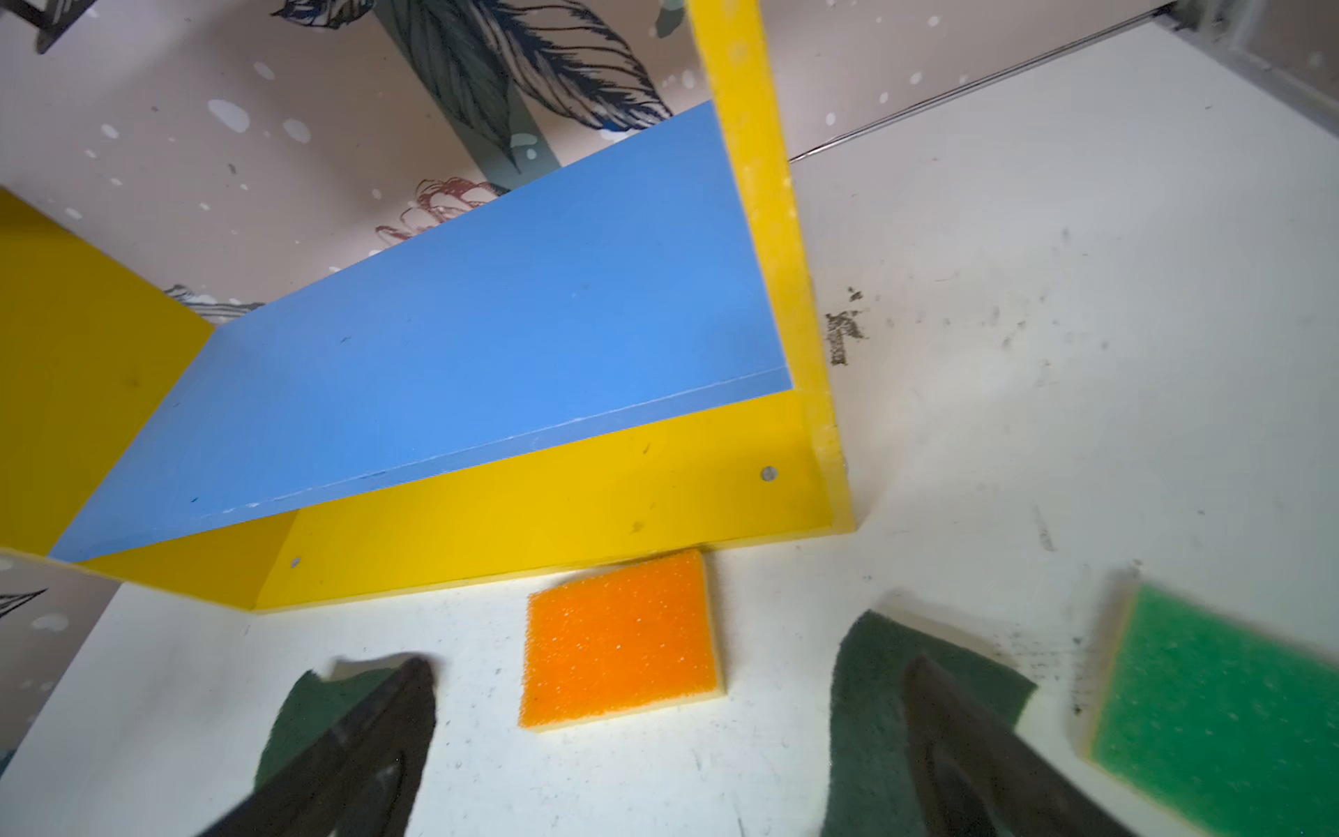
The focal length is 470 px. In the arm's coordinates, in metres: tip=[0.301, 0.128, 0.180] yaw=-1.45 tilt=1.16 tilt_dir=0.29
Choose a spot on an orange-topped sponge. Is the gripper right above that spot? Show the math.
Orange-topped sponge: at (621, 649)
Going straight down, the gripper lands at: (803, 756)
Gap right in the picture ≈ -0.087 m
Gap up in the picture ≈ 0.046 m
Picture right, in the arm's axes = (cos(yaw), sin(yaw)) = (cos(-1.45), sin(-1.45)) = (0.121, -0.993)
Picture up, in the arm's axes = (-sin(yaw), cos(yaw)) = (0.993, 0.121)
Move = gap right * picture right + gap up * picture up = -0.087 * (0.121, -0.993) + 0.046 * (0.993, 0.121) = (0.035, 0.092) m
Goal = tip + move = (0.301, 0.128) + (0.035, 0.092) = (0.336, 0.220) m
Length of the move = sqrt(0.035^2 + 0.092^2) = 0.098 m
Lined up (within 0.02 m)? 0.098 >= 0.02, so no
